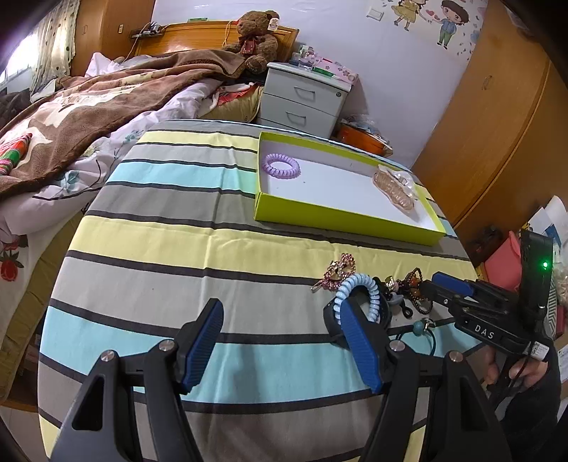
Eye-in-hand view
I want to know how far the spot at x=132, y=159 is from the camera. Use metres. 0.234 metres
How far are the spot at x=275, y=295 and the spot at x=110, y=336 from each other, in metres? 0.138 metres
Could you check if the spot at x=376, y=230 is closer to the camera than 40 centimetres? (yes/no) yes
